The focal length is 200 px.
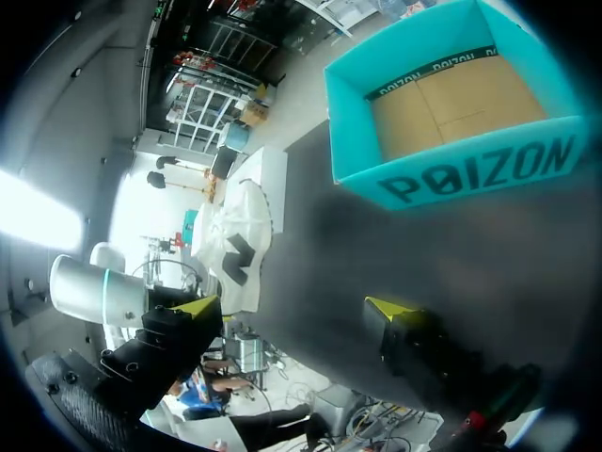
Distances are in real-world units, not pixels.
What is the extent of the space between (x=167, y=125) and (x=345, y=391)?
237.33 inches

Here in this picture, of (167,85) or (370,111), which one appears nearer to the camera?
(370,111)

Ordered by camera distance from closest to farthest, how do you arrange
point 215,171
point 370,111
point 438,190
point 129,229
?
1. point 438,190
2. point 370,111
3. point 215,171
4. point 129,229

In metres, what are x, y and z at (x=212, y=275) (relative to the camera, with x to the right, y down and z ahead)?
(-0.161, 0.094, 0.356)

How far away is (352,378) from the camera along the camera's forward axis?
1.079 ft

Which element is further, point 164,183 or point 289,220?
point 164,183

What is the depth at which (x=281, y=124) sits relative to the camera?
8.194 feet

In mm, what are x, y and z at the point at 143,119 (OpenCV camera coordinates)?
(-3709, -2646, 3262)

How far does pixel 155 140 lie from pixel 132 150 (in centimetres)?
68.7

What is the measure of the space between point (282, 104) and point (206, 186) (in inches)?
109.94

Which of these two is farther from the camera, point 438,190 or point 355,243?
point 355,243

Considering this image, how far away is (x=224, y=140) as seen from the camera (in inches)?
131.15

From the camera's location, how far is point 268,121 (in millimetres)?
2883

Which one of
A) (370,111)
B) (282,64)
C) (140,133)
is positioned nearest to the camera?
(370,111)

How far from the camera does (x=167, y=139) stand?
3985 millimetres

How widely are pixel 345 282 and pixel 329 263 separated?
65 millimetres

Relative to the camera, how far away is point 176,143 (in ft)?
13.119

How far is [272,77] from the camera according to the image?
127.92 inches

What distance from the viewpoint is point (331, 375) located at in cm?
37.3

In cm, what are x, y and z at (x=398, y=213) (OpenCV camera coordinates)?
(19.1, -2.5, 33.0)

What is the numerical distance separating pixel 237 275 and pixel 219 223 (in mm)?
108

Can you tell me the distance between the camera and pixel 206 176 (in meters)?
4.324

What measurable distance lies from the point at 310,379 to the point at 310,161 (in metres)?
1.702
